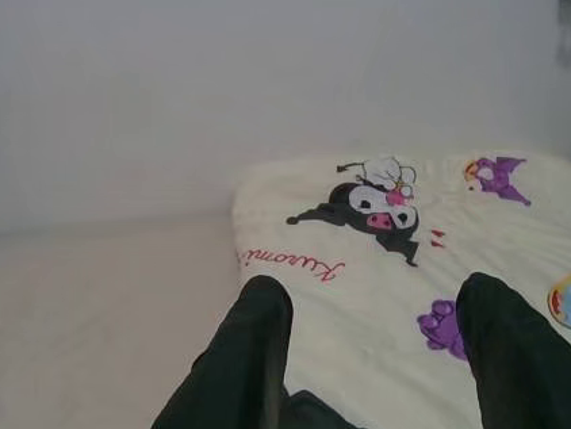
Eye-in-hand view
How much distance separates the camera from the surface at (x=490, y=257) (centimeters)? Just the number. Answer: 76
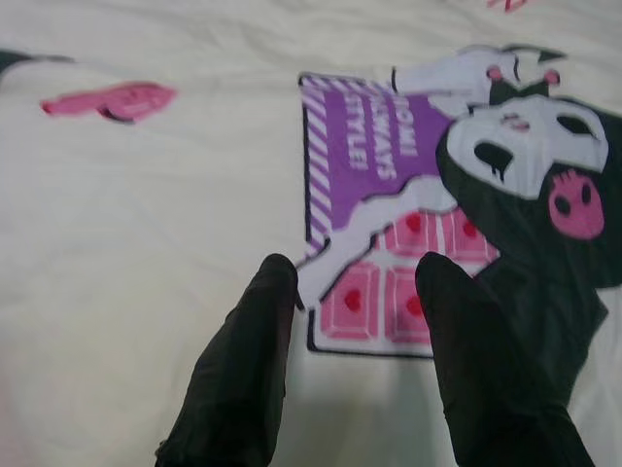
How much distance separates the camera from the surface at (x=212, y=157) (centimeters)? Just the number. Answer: 20
